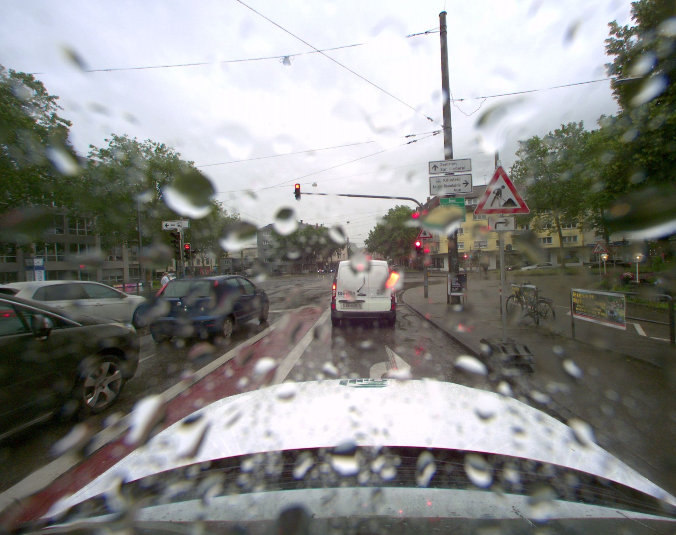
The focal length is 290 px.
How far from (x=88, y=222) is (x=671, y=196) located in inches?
2278

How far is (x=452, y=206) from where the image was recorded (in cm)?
1173

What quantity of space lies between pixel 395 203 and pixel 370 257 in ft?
18.7

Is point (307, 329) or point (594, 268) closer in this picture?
point (307, 329)

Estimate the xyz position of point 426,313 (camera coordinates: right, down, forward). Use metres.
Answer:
(2.91, 1.47, 9.37)

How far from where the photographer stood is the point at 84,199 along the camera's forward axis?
42596 mm

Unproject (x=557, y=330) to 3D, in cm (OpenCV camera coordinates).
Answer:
(509, 145, 641)

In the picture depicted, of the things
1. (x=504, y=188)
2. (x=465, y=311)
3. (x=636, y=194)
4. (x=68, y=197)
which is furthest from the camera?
(x=68, y=197)

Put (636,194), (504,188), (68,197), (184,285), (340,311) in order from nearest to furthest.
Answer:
(504,188), (184,285), (340,311), (636,194), (68,197)

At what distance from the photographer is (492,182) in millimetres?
4244

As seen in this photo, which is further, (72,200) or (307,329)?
(72,200)

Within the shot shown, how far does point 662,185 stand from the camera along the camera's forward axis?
43.1ft

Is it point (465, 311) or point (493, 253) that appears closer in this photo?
point (465, 311)

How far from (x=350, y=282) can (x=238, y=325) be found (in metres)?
2.82

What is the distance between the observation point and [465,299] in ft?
38.5

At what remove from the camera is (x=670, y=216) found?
13684 millimetres

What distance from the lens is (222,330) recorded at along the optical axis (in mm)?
6454

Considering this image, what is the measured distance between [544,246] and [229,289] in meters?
59.0

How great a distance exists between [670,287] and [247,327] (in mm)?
16192

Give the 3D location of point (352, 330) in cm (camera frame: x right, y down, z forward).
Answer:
(40, 159, 751)

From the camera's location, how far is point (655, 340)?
604 centimetres

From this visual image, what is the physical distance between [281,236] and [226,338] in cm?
7399

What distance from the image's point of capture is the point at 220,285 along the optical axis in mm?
6648
